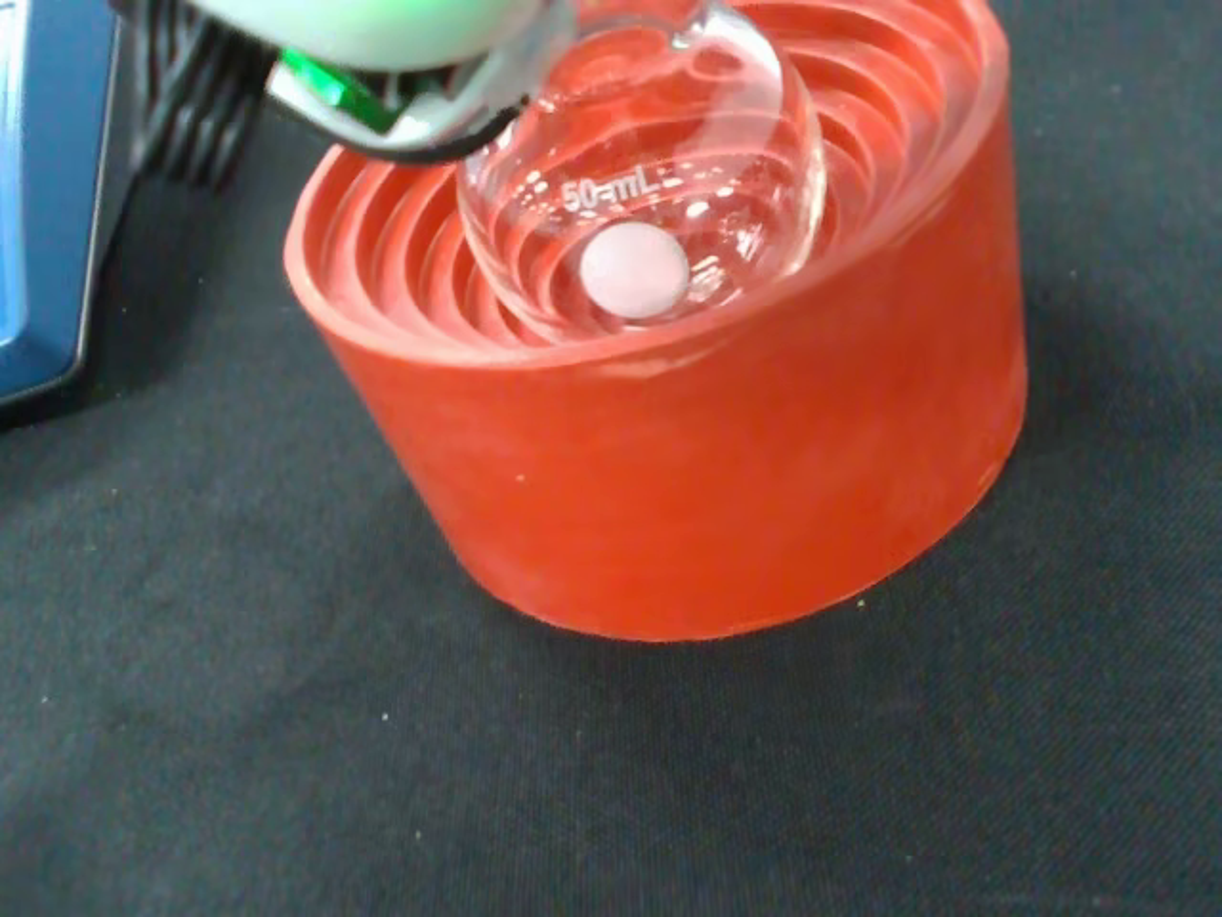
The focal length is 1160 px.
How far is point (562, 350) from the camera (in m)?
0.122
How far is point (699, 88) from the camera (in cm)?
14.3
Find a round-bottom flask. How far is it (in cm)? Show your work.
Location: (655, 186)
Edges: (459, 194), (817, 123)
Apparent span = √((817 − 459)² + (194 − 123)²) = 365 px
True span ≈ 4.7 cm
Distance from the camera = focal length × true span / apparent span = 1160 × 4.7 / 365 = 14.9 cm
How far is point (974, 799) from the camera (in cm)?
12.8
